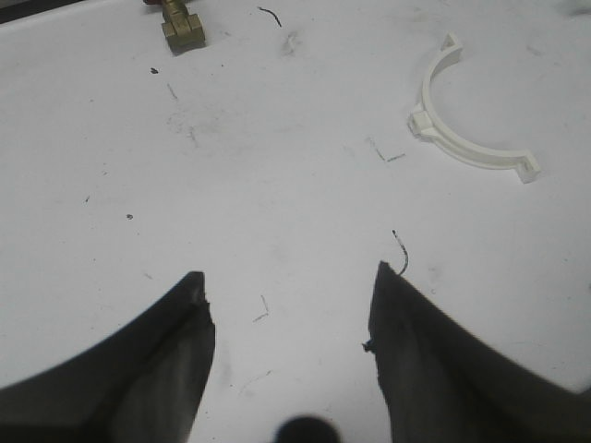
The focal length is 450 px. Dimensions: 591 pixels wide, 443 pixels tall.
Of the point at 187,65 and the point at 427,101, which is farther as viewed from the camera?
the point at 187,65

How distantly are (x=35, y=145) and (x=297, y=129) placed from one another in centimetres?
21.8

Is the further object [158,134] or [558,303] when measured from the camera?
[158,134]

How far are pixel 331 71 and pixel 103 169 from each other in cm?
21.3

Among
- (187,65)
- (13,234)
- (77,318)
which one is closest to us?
(77,318)

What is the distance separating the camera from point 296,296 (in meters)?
0.32

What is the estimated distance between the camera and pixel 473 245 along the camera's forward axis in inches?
13.35

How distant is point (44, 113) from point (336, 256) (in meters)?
0.28

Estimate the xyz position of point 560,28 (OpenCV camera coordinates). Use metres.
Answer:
(0.249, -0.163, 0.430)

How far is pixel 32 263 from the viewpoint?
0.33 m

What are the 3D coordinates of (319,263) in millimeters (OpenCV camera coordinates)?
(17, 46, 334)

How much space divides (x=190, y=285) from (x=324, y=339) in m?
0.22

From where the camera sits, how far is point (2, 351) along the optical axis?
0.31m

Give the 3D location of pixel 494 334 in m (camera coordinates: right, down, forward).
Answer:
(0.135, 0.091, 0.312)

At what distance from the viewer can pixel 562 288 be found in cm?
32.4

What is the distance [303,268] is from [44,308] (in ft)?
0.60

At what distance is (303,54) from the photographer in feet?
1.38

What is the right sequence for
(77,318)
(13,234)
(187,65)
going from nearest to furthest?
1. (77,318)
2. (13,234)
3. (187,65)

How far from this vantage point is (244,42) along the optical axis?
42.7cm

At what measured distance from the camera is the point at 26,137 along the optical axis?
1.251 feet

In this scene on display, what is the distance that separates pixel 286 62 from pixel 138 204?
184 mm

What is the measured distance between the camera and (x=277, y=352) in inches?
12.13
